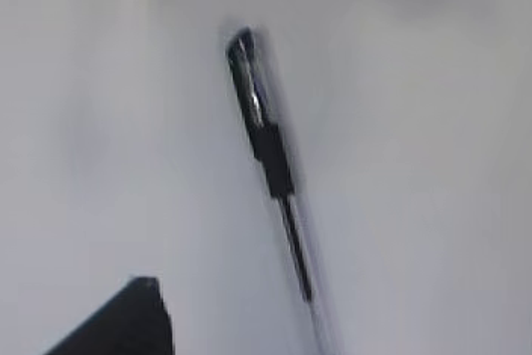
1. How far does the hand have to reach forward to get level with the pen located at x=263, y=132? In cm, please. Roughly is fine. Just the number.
18
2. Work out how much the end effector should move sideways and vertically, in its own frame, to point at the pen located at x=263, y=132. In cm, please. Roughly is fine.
left by 3, then down by 5
